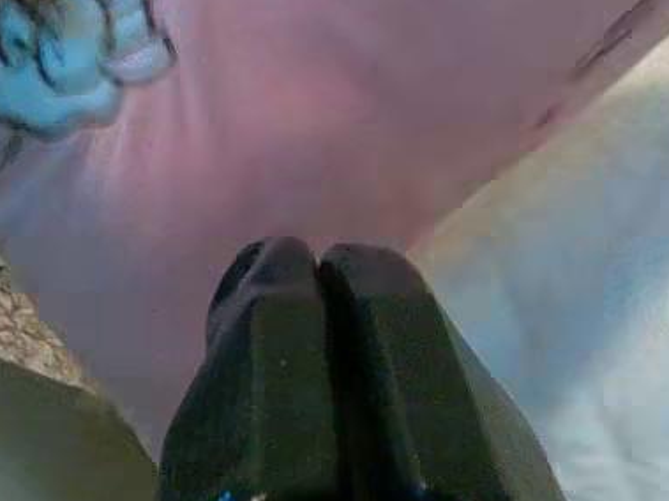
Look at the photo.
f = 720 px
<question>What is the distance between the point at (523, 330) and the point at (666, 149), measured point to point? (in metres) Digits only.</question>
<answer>0.134</answer>
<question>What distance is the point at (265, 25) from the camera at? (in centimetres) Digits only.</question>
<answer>26.3</answer>
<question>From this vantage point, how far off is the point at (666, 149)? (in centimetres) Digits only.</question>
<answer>41.3</answer>
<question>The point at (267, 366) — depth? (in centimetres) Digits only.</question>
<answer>6.5</answer>
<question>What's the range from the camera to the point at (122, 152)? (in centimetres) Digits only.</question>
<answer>26.4</answer>
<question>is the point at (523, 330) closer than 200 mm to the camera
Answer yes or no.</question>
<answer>no</answer>
